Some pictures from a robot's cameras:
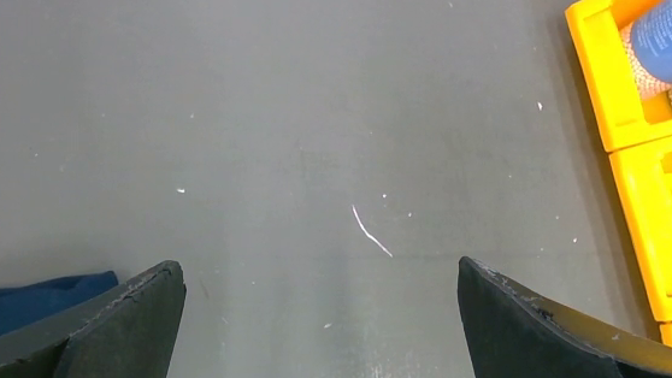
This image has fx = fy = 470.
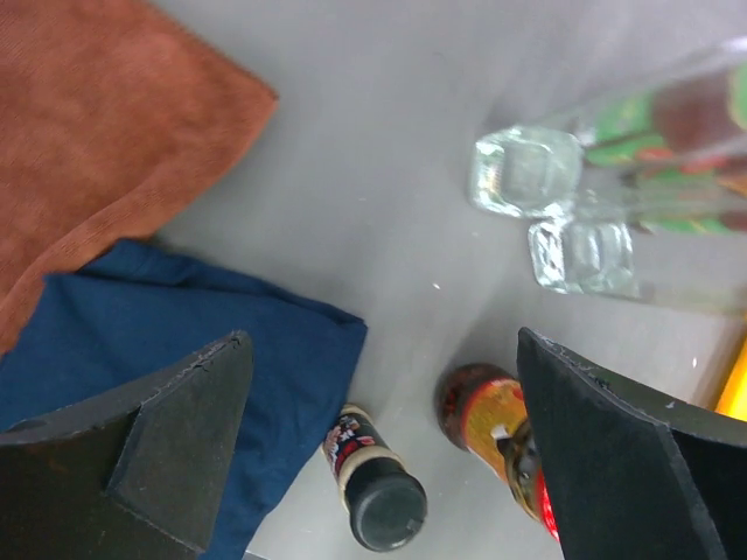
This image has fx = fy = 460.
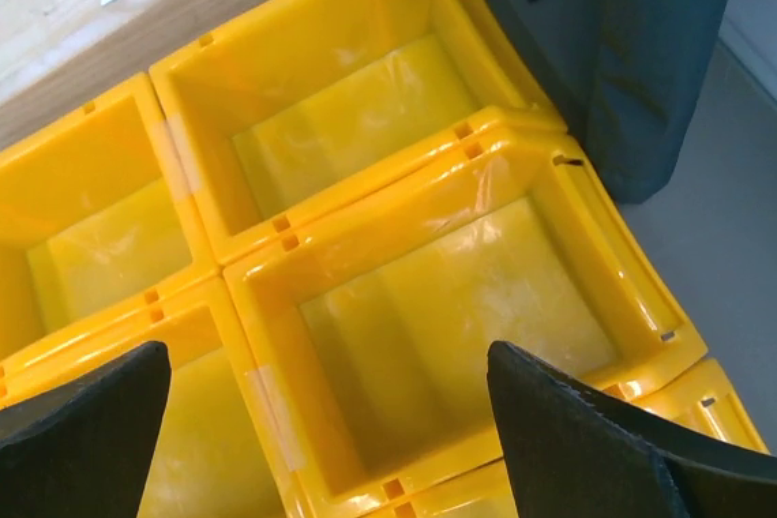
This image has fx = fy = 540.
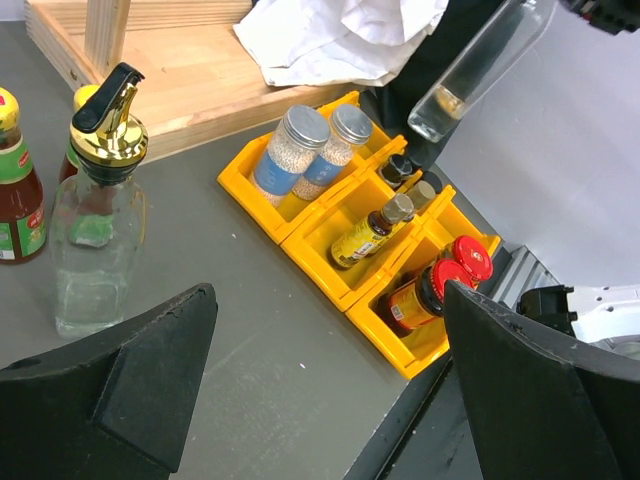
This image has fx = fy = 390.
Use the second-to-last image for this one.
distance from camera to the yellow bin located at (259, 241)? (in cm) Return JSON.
{"result_cm": 24.0}
